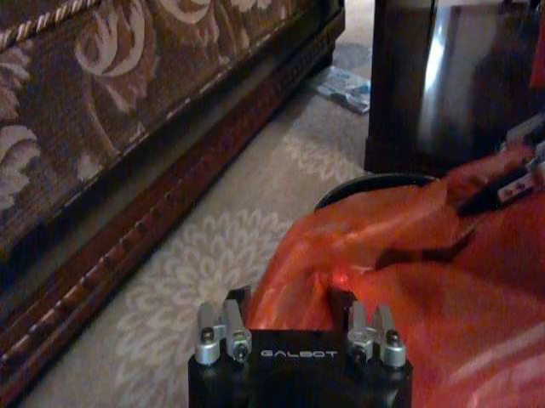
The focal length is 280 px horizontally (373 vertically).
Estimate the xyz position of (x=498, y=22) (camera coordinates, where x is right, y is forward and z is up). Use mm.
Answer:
(424, 530, 265)

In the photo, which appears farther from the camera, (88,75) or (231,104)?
(231,104)

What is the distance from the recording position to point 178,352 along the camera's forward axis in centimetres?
53.0

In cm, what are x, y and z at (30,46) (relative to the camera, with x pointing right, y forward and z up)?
(-30.2, 33.7, 14.7)

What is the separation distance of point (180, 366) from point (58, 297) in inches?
8.84

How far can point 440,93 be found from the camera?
0.63m

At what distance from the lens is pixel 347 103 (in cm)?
108.8

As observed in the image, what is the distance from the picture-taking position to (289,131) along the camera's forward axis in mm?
1014

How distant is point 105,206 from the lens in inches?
20.27

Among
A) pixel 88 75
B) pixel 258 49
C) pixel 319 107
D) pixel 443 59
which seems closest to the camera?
pixel 88 75

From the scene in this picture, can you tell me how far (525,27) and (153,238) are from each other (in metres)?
0.79

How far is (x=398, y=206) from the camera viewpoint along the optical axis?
24.5cm

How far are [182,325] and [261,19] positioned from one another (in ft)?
1.85

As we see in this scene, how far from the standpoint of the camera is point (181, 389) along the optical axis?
1.587ft

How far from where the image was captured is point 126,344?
0.56m

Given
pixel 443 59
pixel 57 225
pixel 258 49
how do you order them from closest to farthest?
pixel 57 225 < pixel 443 59 < pixel 258 49

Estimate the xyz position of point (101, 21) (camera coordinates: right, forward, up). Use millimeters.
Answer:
(-254, 399, 202)

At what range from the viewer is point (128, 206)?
0.56 meters

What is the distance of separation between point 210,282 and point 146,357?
167 millimetres

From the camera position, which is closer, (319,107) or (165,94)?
(165,94)

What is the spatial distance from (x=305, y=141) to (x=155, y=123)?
1.851 ft

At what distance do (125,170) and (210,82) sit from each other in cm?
21.5
